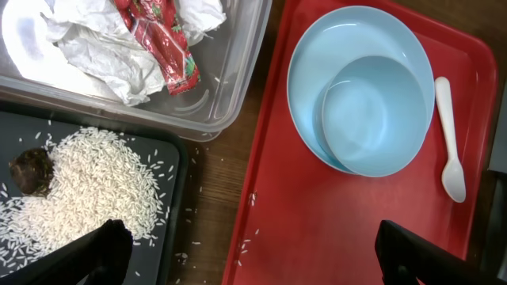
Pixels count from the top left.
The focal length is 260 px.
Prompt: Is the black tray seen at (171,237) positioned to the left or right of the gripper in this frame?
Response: Left.

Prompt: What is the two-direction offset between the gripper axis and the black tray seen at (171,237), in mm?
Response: 81 mm to the left / 123 mm down.

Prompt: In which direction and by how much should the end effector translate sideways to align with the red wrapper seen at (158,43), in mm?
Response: 83 mm to the left.

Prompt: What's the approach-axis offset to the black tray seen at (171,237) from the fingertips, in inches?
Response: ~4.6 in.

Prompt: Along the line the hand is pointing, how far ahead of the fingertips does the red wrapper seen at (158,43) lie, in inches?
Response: ~6.7 in.

